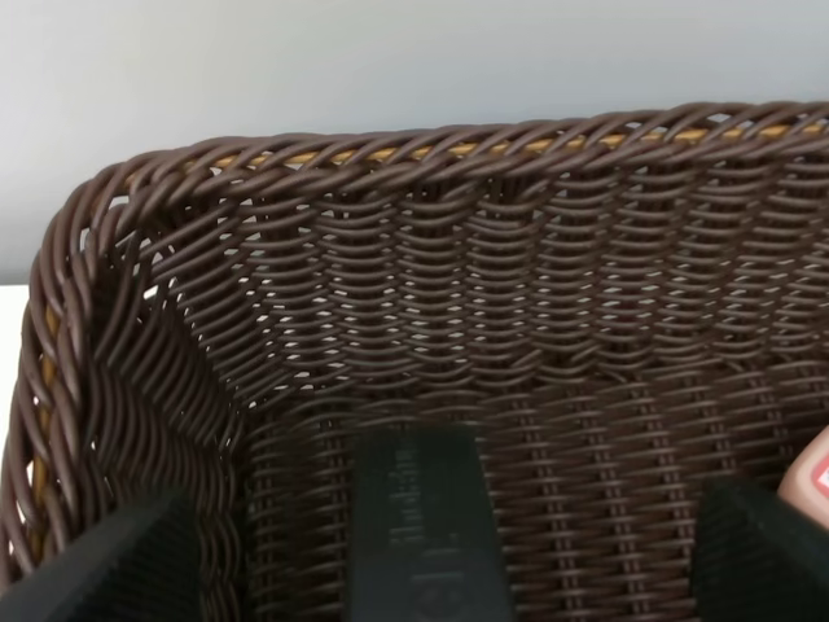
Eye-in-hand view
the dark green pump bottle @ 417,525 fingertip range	52mm
